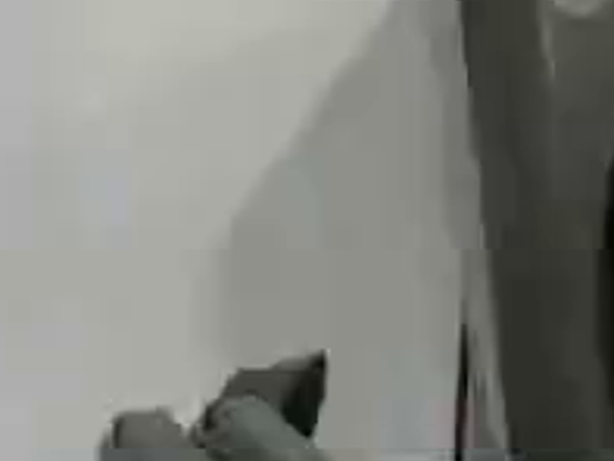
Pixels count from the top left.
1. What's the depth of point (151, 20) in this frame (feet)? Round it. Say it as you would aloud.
Five feet
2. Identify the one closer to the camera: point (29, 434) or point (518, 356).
Point (518, 356)
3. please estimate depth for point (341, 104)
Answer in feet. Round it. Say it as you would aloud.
Four feet
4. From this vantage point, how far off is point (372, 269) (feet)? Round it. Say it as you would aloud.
Four feet
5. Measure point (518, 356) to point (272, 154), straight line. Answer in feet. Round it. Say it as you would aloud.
Three feet
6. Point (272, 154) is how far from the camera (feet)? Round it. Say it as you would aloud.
Four feet
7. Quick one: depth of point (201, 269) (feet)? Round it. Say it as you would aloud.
Five feet
